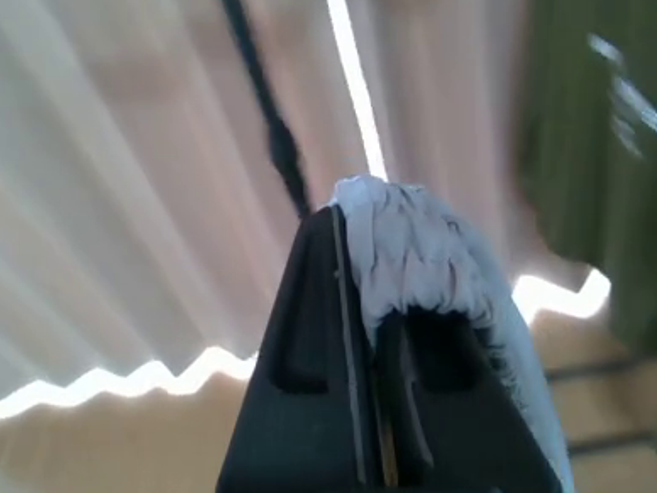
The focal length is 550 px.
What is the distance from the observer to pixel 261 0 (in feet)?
2.28

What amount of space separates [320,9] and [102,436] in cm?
113.9

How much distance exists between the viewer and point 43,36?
27.69 inches

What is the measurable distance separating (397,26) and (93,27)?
397 mm

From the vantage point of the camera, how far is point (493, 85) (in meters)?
0.81

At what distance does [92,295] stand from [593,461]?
3.304 ft

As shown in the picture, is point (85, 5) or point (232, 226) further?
point (232, 226)

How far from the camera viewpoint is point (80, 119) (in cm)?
79.4

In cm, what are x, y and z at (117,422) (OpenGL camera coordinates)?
(-52.6, -43.9, -134.5)

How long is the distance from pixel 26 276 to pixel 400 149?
0.74 metres

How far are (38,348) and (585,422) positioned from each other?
3.781 ft

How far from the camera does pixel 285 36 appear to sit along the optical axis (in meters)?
0.73

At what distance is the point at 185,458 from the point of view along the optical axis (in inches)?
48.73

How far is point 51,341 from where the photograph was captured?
118.2 centimetres

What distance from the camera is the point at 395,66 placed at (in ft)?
2.51

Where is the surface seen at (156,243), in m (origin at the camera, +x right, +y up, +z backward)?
(-0.313, 0.007, -0.989)

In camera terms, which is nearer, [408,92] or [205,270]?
[408,92]

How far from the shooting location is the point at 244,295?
1.12 meters

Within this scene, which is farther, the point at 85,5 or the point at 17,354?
the point at 17,354

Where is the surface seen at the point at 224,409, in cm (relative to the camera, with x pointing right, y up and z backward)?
(-24.9, -38.9, -130.2)
